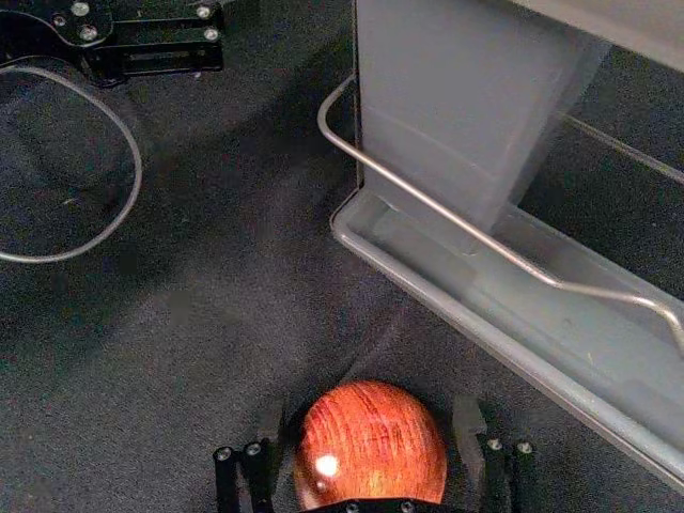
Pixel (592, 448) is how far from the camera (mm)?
176 millimeters
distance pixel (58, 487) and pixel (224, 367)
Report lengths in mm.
86 millimeters
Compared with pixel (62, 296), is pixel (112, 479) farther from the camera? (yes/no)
no
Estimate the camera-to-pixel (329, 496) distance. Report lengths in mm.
153 millimeters
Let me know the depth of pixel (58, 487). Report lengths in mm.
183 millimeters
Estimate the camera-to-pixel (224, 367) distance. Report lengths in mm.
201 millimeters
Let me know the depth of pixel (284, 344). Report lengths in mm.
203 millimeters
